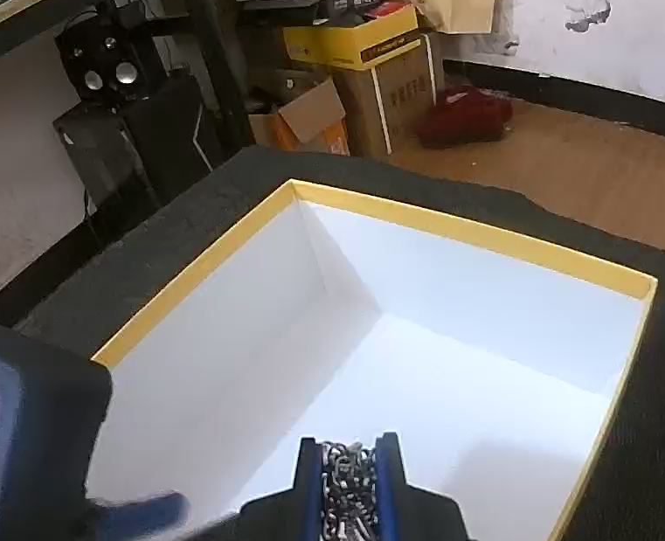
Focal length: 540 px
camera depth of pixel column 618, row 125: 1.4 metres
more remote of pixel column 467, row 92 and pixel column 432, row 323: pixel column 467, row 92
pixel column 181, row 161 depth estimate: 1.1 metres
pixel column 301, row 74 camera range: 1.3 metres
pixel column 311, row 498 depth: 0.1 metres
lens-to-pixel column 626, row 119 distance: 1.4 metres
estimated 3D distance, pixel column 432, row 323 to pixel column 301, row 74: 1.1 metres
real distance pixel column 618, row 125 to pixel column 311, row 498: 1.6 metres
